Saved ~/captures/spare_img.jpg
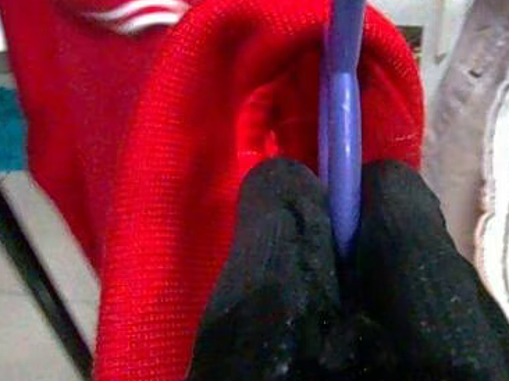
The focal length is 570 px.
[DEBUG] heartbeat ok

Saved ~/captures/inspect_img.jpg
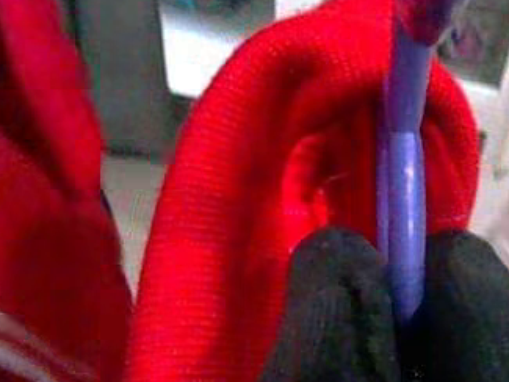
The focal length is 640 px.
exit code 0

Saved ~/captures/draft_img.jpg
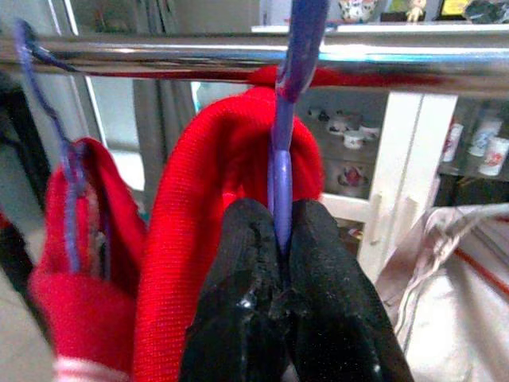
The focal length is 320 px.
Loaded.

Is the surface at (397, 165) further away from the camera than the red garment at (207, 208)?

Yes

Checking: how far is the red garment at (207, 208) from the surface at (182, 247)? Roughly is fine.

18mm

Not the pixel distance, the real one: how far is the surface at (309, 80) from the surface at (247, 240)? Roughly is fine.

39mm

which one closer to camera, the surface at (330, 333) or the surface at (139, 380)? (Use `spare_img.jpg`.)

The surface at (330, 333)

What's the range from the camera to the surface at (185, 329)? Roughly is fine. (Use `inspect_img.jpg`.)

102mm

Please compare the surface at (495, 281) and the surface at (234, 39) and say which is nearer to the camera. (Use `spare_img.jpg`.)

The surface at (234, 39)

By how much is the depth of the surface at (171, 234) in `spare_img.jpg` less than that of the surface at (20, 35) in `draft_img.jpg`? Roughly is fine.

44mm

